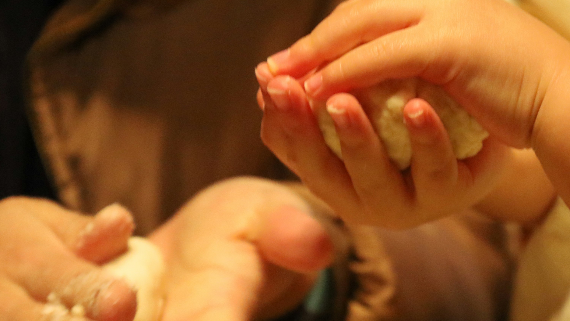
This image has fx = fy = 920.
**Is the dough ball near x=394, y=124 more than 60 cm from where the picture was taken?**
no

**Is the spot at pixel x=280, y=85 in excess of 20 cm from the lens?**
yes

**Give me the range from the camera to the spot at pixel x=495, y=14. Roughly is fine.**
33 cm

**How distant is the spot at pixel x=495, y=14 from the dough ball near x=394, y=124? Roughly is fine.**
5 cm

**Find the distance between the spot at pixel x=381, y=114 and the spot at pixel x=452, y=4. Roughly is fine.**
5 cm

